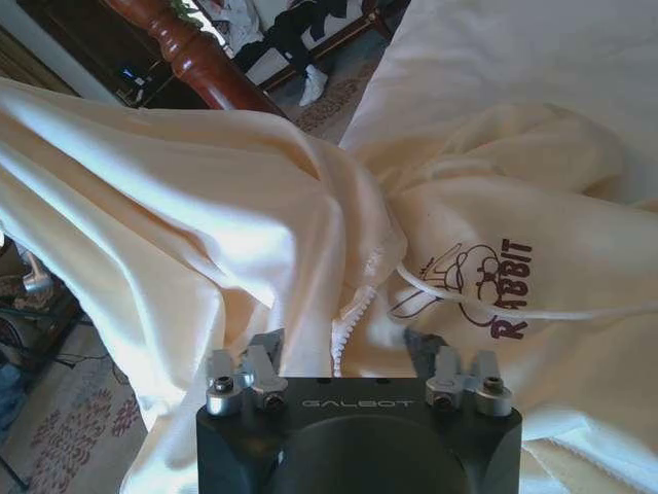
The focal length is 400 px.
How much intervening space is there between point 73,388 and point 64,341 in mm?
703

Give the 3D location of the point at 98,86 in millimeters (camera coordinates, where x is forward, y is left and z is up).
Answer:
(4264, 2423, 1754)

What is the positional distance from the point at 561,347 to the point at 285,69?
3.431 meters

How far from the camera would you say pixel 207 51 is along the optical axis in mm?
617

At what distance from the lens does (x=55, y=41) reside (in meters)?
3.910

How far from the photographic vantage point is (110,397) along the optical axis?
6.958 feet

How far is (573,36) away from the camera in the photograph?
1.277ft

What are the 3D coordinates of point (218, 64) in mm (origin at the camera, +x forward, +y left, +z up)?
(632, 168, 295)

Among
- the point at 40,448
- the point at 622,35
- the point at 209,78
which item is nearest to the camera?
the point at 622,35

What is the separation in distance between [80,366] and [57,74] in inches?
134.87

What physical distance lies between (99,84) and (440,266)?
16.396ft

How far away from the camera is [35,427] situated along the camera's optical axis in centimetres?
248.3

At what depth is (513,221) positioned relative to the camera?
0.249m

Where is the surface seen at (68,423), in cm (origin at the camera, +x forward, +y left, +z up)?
(223.7, 143.8, -97.1)

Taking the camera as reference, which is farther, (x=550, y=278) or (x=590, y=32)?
(x=590, y=32)

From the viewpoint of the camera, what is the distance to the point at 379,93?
590mm

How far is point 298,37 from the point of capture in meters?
2.964

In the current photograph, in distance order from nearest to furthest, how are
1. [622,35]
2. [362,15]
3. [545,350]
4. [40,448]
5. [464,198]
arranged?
[545,350] < [464,198] < [622,35] < [40,448] < [362,15]

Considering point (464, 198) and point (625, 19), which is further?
point (625, 19)

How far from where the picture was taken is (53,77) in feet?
14.204

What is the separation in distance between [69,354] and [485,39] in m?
3.367

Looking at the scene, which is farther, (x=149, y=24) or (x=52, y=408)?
(x=52, y=408)

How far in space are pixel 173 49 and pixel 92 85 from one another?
4556 millimetres
